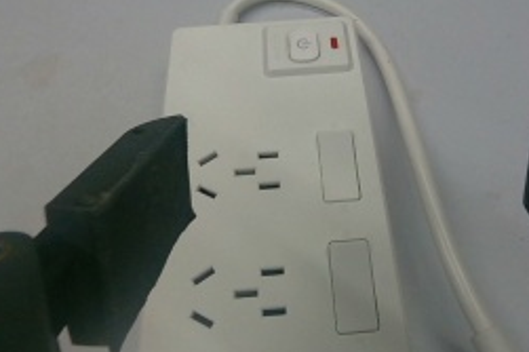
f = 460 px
distance from the button seen at (348,251) to the power strip seen at (277,291) is roughly 2.7 cm
The longest side of the button seen at (348,251) is approximately 2.8 cm.
Side to side, the width of the button seen at (348,251) is about 1.3 cm.
The range from the camera to the power strip is 15.2 cm.
